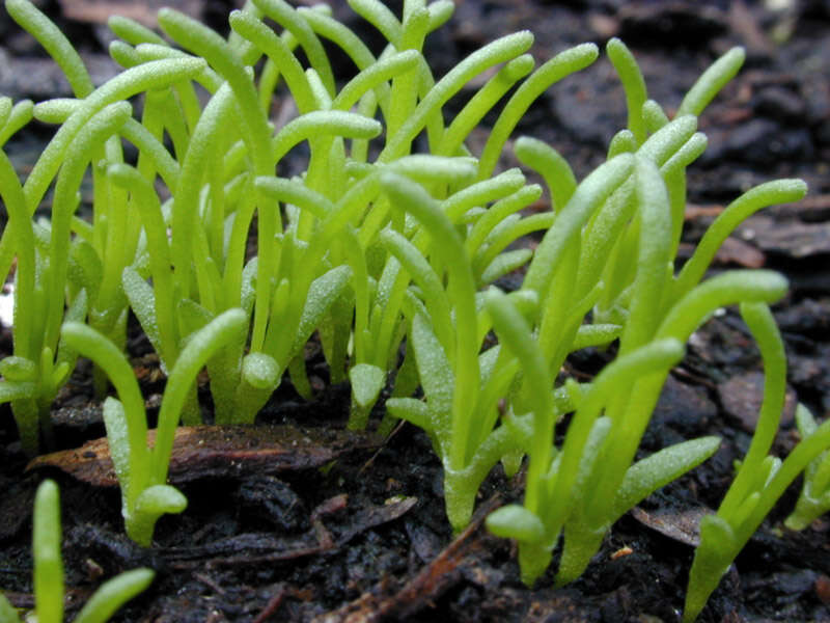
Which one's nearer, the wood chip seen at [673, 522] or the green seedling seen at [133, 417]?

Of the wood chip seen at [673, 522] and the green seedling seen at [133, 417], the lower depth value goes to the green seedling.

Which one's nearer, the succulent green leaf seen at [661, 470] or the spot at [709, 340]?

Of the succulent green leaf seen at [661, 470] and the spot at [709, 340], the lower depth value goes to the succulent green leaf seen at [661, 470].

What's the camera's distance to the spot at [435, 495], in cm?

The distance from the camera to the spot at [435, 495] is 12.1 centimeters.

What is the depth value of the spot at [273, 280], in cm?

From the lens, the spot at [273, 280] is about 12.0 centimeters away.

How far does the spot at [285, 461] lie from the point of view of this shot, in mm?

Looking through the camera, the spot at [285, 461] is about 118 millimeters away.

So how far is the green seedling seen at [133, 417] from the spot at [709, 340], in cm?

Straight-line distance, the green seedling seen at [133, 417] to the spot at [709, 340]: 8.6 centimeters.

